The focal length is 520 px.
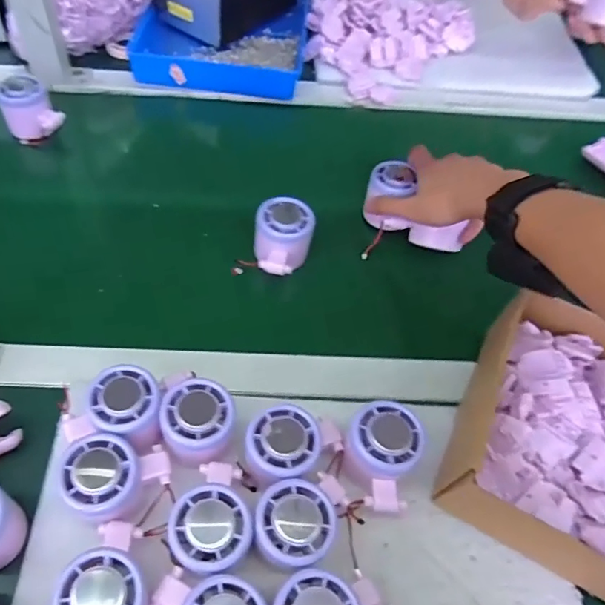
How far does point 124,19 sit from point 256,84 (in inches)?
8.01

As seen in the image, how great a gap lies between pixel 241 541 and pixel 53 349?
24.4 cm

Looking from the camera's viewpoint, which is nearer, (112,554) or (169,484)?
(112,554)

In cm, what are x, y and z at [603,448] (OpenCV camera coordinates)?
(23.4, 11.7, 43.1)

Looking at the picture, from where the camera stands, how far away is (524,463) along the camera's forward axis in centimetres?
39.8

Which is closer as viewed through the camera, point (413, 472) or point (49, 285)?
point (413, 472)

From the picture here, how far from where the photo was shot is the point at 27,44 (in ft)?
2.083

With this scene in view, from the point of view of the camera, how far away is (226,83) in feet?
2.304

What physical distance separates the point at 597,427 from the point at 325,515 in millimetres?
239

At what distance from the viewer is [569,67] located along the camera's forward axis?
2.691 ft

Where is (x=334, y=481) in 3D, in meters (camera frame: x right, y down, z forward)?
(0.022, 0.134, 0.384)

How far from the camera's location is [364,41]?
764mm

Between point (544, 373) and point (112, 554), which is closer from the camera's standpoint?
point (112, 554)

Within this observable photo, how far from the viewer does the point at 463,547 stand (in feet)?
1.311

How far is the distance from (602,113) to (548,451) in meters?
0.575

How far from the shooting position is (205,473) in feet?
1.214

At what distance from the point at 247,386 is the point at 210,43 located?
0.511 meters

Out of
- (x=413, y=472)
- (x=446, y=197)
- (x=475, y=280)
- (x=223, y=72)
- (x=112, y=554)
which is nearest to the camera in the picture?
(x=112, y=554)

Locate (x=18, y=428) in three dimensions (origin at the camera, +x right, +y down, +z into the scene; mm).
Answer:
(-231, 103, 394)

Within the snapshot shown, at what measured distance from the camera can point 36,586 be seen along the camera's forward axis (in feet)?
1.110

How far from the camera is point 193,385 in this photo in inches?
15.35

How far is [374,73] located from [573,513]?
59.2 cm

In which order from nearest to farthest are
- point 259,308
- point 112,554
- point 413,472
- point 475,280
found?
1. point 112,554
2. point 413,472
3. point 475,280
4. point 259,308
